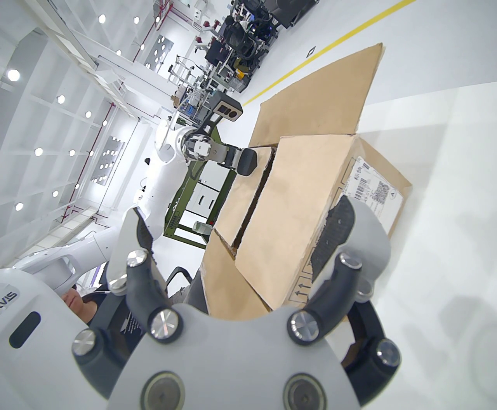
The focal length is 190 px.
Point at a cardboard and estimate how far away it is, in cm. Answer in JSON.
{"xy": [233, 212], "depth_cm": 41.4}
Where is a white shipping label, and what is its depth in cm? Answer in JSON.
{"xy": [365, 185], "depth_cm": 22.3}
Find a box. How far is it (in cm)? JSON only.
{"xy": [311, 158], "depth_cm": 24.8}
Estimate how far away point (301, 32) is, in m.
2.761
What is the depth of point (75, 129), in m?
5.093
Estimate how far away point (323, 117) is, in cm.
25.5
